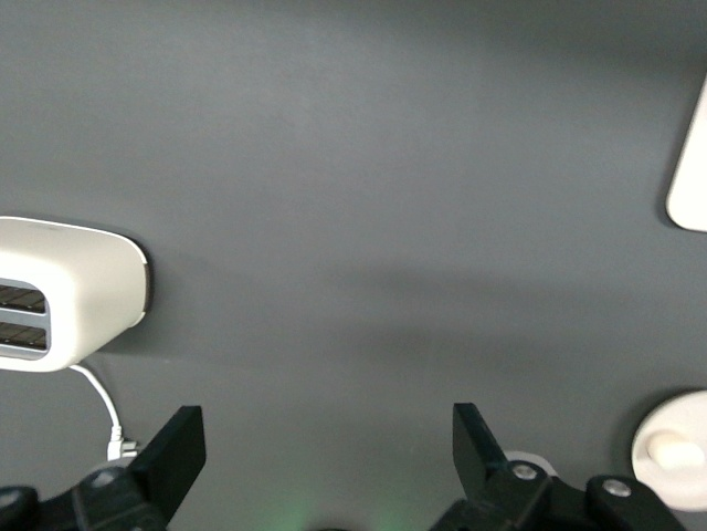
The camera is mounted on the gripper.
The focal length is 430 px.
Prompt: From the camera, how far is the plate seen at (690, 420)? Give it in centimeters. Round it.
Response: roughly 63 centimetres

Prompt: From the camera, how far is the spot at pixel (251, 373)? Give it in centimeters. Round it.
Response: roughly 63 centimetres

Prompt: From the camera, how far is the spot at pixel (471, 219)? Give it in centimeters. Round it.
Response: roughly 57 centimetres

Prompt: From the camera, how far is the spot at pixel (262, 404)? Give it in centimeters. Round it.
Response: roughly 64 centimetres

